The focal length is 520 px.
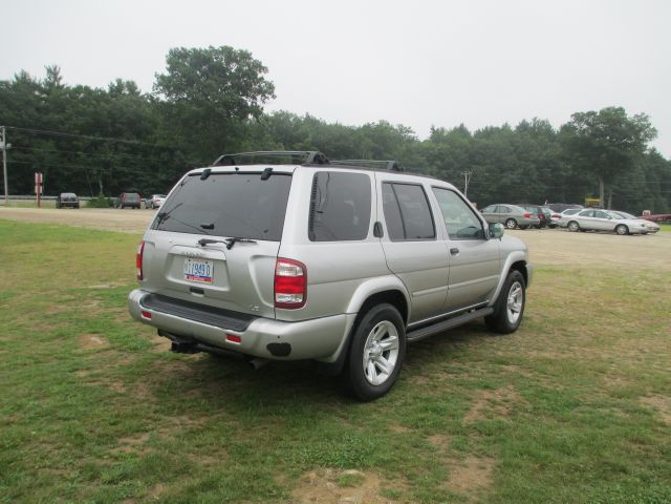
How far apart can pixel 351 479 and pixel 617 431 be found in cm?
205

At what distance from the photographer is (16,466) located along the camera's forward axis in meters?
3.05

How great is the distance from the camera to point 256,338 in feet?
11.5

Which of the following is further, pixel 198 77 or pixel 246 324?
pixel 198 77

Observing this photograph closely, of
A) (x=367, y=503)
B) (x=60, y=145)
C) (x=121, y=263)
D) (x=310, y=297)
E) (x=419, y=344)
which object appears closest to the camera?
(x=367, y=503)

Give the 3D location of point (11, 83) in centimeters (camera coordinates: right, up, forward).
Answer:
(-4711, 2443, 7531)

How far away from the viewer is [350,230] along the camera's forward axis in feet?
13.3

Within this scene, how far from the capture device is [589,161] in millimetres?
73688

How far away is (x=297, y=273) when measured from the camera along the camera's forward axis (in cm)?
352

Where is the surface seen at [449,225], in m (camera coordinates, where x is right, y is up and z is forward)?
(1.16, 0.27, 5.29)

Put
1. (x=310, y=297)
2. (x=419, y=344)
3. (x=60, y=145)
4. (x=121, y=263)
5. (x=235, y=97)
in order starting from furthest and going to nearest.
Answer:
(x=60, y=145)
(x=235, y=97)
(x=121, y=263)
(x=419, y=344)
(x=310, y=297)

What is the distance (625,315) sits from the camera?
7605 mm

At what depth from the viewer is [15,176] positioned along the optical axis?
238 ft

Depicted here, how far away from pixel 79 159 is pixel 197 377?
3232 inches

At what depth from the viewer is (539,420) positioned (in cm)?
390

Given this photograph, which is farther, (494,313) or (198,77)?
(198,77)

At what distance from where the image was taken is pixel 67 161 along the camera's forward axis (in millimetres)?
76562

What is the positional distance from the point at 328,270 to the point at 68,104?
290 ft

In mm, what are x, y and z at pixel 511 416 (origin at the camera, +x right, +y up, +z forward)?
(1347, -1258, 3979)

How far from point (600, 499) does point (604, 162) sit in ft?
261

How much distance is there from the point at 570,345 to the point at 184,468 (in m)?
4.64

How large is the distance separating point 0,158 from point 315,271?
80953 millimetres
